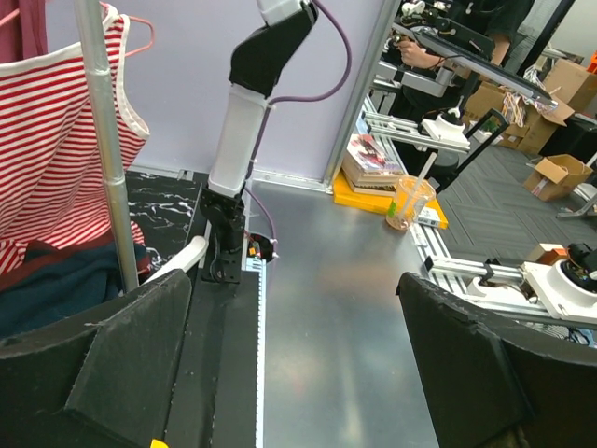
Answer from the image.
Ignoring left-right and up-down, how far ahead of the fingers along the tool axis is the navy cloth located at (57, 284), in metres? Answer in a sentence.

The gripper's remaining advance to be level with the navy cloth located at (57, 284) is 0.150 m.

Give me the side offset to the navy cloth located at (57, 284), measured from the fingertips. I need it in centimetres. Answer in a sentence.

The off-center distance of the navy cloth located at (57, 284) from the gripper centerline is 29.8 cm to the left.

